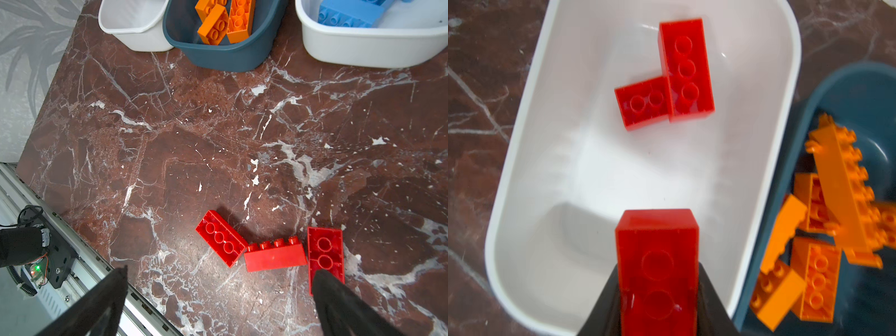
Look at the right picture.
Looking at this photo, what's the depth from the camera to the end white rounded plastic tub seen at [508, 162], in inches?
Roughly 4.3 inches.

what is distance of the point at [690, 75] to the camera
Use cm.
Estimated at 13.9 centimetres.

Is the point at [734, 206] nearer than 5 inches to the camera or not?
No.

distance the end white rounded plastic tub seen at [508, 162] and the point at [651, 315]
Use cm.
Best guess: 11.3 centimetres.

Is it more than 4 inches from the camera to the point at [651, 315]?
No.

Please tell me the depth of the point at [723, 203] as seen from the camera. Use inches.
The depth is 6.5 inches.

